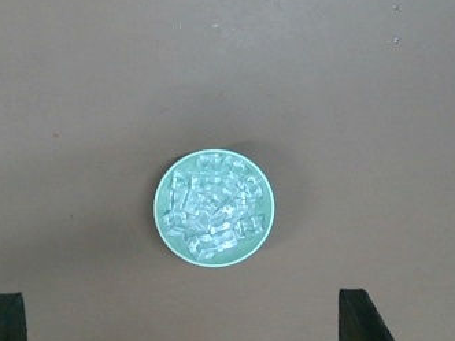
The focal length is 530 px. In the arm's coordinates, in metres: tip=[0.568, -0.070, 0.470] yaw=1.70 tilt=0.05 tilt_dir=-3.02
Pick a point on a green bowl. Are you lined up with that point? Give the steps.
Green bowl: pixel (250, 245)
Spot straight below the gripper: (205, 133)
Error right in the picture ≈ 0.050 m
Error up in the picture ≈ -0.123 m
Picture right, in the arm's axes = (cos(yaw), sin(yaw)) = (cos(1.70), sin(1.70)) = (-0.129, 0.992)
Picture up, in the arm's axes = (-sin(yaw), cos(yaw)) = (-0.992, -0.129)
Move = error right · picture right + error up · picture up = 0.050 · (-0.129, 0.992) + (-0.123) · (-0.992, -0.129) = (0.116, 0.065) m
Target = tip + move = (0.568, -0.070) + (0.116, 0.065) = (0.684, -0.005) m
Length of the move = √(0.116² + 0.065²) = 0.133 m
Lined up (within 0.02 m)? 0.133 ≥ 0.02, so no
